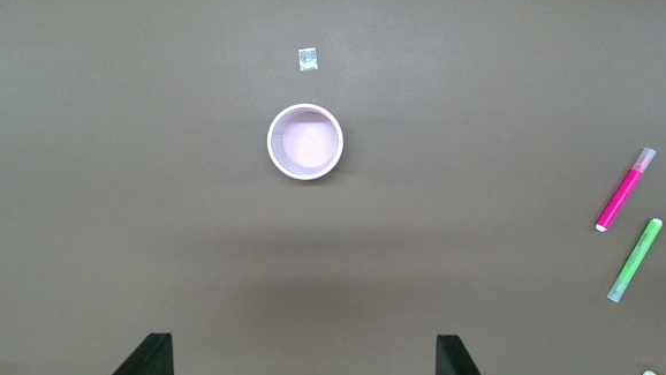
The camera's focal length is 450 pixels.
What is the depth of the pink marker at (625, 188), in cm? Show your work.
Physical size ≈ 13.2 cm
Edge pixels: (599, 230), (651, 149)
Size in pixels = √((651 − 599)² + (230 − 149)²) = 96 px
Distance from the camera = focal length × physical size ÷ size in pixels = 450 × 13.2 ÷ 96 = 61.9 cm
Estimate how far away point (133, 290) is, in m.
0.662
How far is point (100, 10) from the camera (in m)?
0.620
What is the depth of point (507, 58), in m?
0.612
